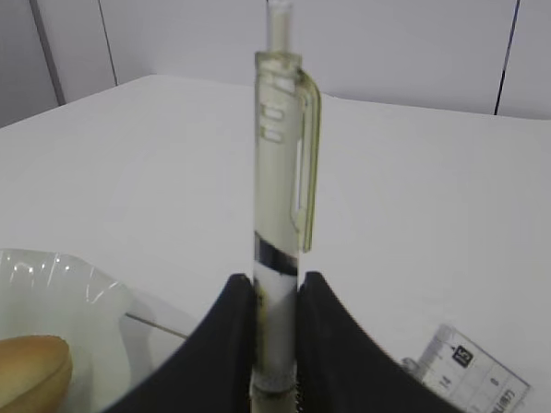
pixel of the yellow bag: Not in frame.
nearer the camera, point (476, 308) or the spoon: No spoon visible.
